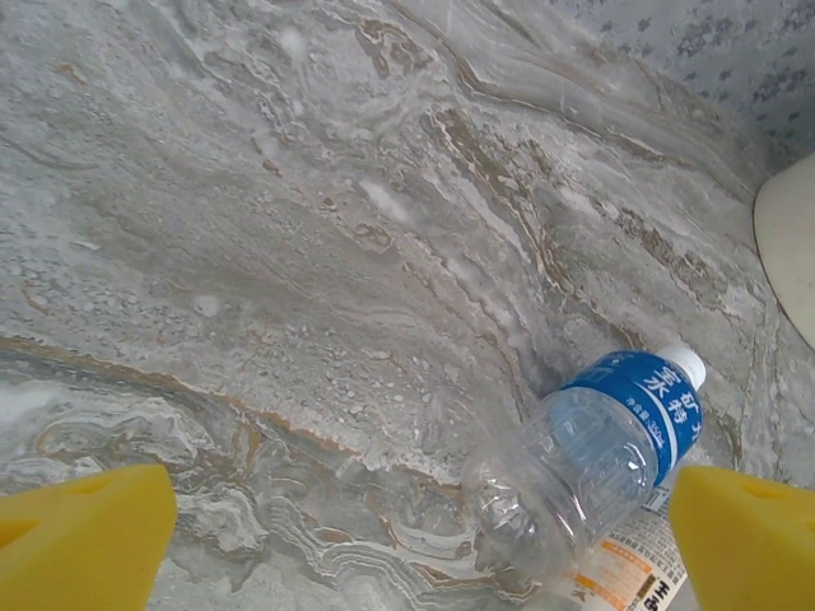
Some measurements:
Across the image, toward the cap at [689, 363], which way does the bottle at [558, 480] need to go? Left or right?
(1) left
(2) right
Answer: 2
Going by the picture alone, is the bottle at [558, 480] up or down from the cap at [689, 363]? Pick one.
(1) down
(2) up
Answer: 1
